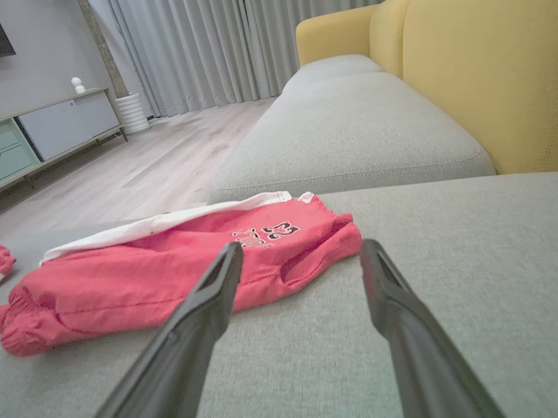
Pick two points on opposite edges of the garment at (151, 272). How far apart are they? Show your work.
Physical size ≈ 29.3 cm
Edges: (8, 303), (357, 229)
Apparent size = √((357 - 8)² + (303 - 229)²) = 357 px
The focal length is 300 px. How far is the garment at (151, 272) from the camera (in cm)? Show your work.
Distance = focal length × physical size / apparent size = 300 × 29.3 / 357 = 24.6 cm
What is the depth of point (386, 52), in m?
1.581
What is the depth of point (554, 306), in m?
0.195
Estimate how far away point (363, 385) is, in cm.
17.3
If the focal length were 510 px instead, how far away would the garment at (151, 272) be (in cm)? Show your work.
Distance = focal length × physical size / apparent size = 510 × 29.3 / 357 = 41.9 cm
